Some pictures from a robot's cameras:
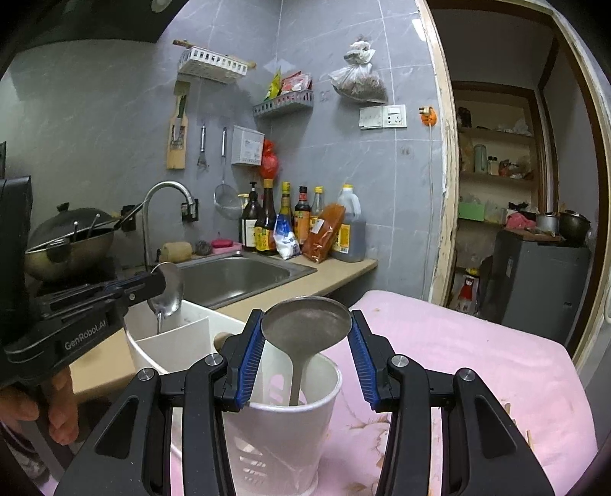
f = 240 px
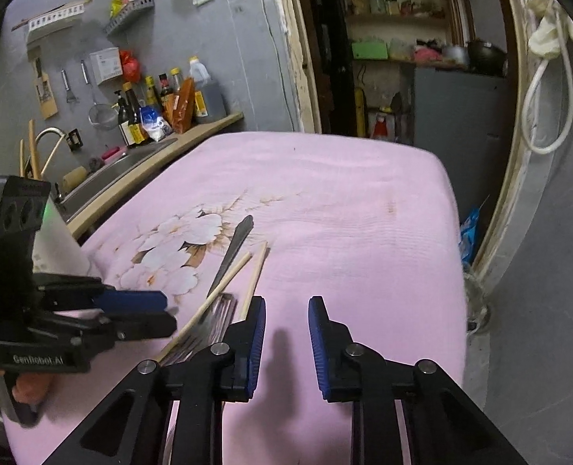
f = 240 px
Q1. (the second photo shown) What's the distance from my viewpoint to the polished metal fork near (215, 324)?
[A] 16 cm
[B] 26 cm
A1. [A]

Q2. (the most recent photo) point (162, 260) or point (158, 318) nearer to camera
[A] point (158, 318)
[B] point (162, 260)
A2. [A]

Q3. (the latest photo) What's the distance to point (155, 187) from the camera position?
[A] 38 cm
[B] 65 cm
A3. [A]

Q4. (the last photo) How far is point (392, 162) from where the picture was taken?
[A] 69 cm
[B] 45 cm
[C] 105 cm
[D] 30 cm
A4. [D]

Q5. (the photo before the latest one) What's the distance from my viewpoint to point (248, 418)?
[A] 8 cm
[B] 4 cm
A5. [A]

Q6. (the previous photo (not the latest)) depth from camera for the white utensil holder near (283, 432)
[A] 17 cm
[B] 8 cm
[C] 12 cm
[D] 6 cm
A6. [B]

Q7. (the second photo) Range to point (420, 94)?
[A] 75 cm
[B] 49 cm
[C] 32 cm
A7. [A]

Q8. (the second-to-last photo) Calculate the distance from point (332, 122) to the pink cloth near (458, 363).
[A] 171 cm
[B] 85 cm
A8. [B]

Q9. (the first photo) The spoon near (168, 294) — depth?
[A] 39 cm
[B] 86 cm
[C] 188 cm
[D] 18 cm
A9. [D]

